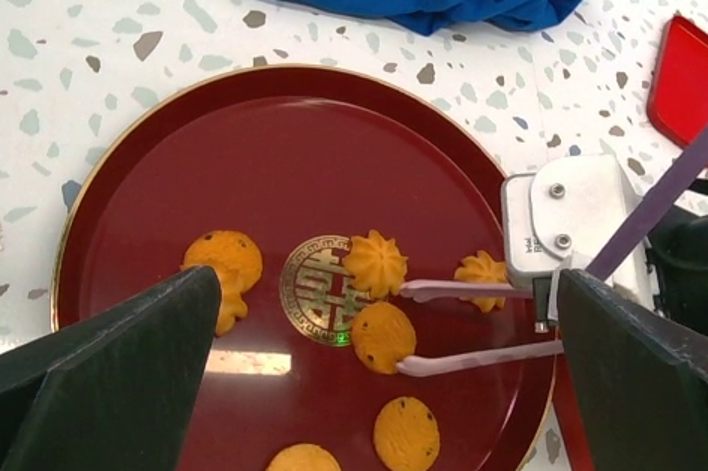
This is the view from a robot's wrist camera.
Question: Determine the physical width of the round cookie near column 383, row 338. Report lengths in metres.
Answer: 0.038 m

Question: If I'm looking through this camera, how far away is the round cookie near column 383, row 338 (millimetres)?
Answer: 356 mm

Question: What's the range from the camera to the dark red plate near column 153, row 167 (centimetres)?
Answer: 34.7 cm

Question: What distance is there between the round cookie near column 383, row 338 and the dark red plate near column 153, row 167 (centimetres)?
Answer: 17.2 cm

